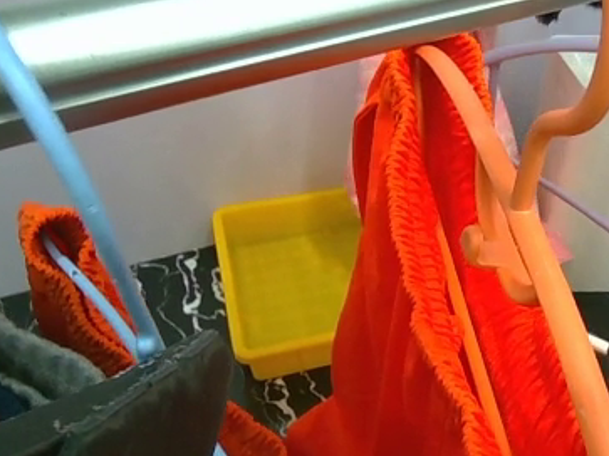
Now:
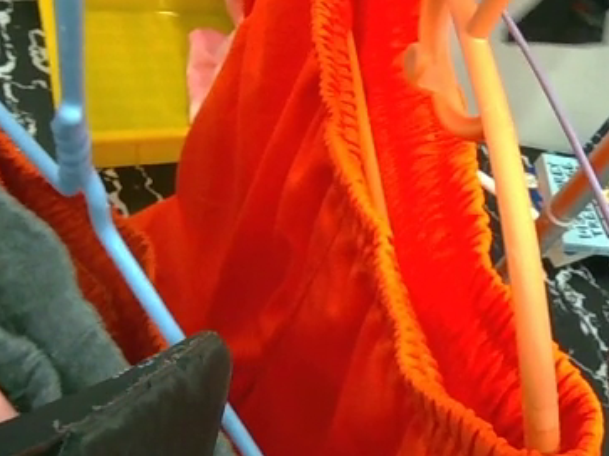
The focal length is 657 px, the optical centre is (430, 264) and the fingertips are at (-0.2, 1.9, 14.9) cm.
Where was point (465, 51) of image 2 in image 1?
[512, 224]
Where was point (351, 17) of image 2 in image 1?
[437, 211]
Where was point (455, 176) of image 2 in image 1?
[548, 341]
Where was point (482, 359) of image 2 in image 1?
out of view
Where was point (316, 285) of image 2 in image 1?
out of view
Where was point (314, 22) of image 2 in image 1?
[392, 224]
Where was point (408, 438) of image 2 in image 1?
out of view
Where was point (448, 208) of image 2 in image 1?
[546, 374]
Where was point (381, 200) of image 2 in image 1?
[483, 376]
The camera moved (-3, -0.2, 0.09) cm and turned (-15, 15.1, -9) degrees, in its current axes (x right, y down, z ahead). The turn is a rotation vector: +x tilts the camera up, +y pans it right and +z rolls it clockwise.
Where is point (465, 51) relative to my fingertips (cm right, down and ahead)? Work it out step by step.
Match in image 1: (512, 224)
Lens distortion: small
Corrected for the turn = (512, 224) rotated by (15, -15.1, 9) degrees = (357, 44)
Disparity in x = 357 − 465 = -108 px
Pixels from centre = 357 − 430 = -73 px
Depth = (focal length × move right − pixels from centre × move ahead) / disparity = (657 × (-3) − (-73) × 0.09) / (-108) = (-1971 − (-6.57)) / (-108) = -1964.43 / (-108) = 18.2 cm
Right of the camera = (x − centre x) × depth / focal length = (465 − 430) × 18.2 / 657 = 1.0 cm
Down from the camera = (y − centre y) × depth / focal length = (51 − 264) × 18.2 / 657 = -5.9 cm
Offset = (right, down, depth) − fingertips = (1.0, -5.9, 18.2) − (-0.2, 1.9, 14.9) = (1.2, -7.8, 3.3) cm
Would the fingertips close on that exact spot? no
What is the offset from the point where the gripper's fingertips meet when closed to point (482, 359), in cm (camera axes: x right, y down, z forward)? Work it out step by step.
Match in image 1: out of view, so can't triangulate
Estimated depth ≈ 20.8 cm
Right of the camera = (x − centre x) × depth / focal length = (482 − 430) × 20.8 / 657 = 1.6 cm
Down from the camera = (y − centre y) × depth / focal length = (359 − 264) × 20.8 / 657 = 3.0 cm
Offset = (right, down, depth) − fingertips = (1.6, 3.0, 20.8) − (-0.2, 1.9, 14.9) = (1.8, 1.1, 5.9) cm
Would the fingertips close on that exact spot? no
